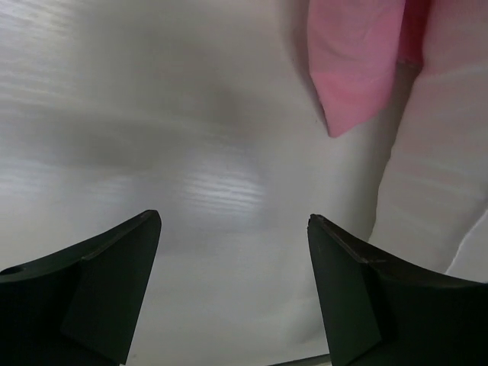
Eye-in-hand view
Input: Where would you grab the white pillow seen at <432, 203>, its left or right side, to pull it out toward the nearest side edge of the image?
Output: right
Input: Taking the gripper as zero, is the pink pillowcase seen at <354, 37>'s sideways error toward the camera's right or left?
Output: right
